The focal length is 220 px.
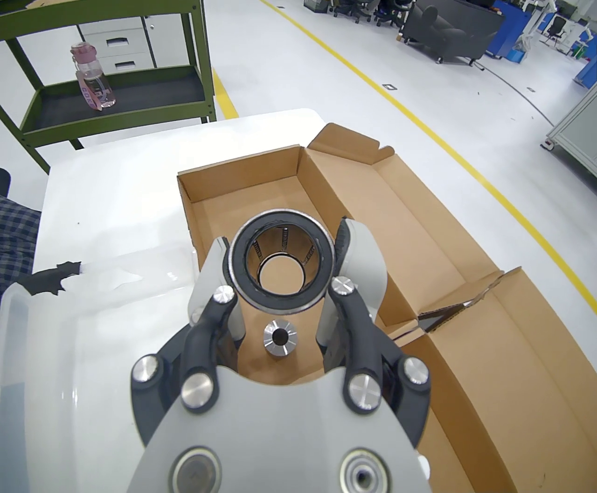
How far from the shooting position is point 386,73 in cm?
219.3

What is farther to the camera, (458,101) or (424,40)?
(424,40)

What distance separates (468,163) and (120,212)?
2.00m

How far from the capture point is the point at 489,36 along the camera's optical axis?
2.36 metres

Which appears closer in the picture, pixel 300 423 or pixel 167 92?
pixel 300 423

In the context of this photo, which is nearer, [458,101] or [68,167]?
[68,167]

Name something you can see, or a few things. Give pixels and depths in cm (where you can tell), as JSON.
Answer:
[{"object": "pink bottle", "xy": [90, 77], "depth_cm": 75.9}, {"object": "clear bin", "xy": [47, 349]}, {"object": "small metal bush", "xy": [281, 337], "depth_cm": 24.2}, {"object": "white table", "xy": [116, 178], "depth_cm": 40.9}, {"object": "bearing", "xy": [235, 266], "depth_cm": 10.4}, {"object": "green shelf", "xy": [122, 95], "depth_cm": 87.6}]

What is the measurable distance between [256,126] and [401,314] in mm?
471

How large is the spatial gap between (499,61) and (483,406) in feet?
15.98

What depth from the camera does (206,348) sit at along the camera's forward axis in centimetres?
6.8

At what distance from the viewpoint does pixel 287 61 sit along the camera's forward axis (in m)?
2.12

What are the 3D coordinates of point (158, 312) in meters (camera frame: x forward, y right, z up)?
(0.293, -0.176, -0.101)

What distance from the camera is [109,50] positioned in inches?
51.05

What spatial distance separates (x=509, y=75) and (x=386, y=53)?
1818mm

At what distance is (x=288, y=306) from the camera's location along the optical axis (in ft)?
0.34

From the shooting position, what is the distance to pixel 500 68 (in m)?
2.77

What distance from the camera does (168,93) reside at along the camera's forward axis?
2.941 feet

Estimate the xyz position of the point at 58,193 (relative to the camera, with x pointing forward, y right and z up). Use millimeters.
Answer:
(385, -425, 79)
